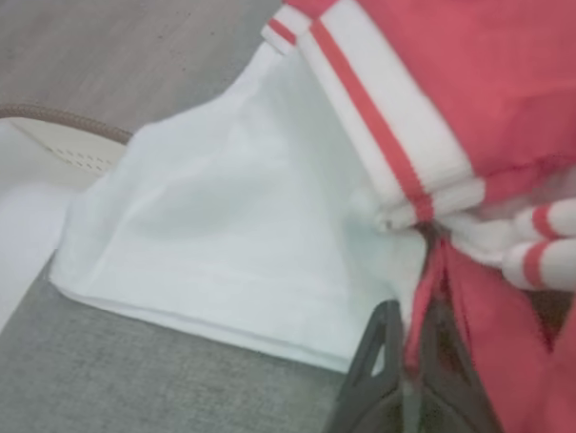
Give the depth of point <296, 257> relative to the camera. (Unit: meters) 0.134 meters
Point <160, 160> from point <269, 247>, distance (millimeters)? 52 millimeters
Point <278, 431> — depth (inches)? 4.5 inches
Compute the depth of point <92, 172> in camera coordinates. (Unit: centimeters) 55.4 centimeters
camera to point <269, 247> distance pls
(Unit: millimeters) 140 millimeters
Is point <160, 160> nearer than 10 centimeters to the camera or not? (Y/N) N
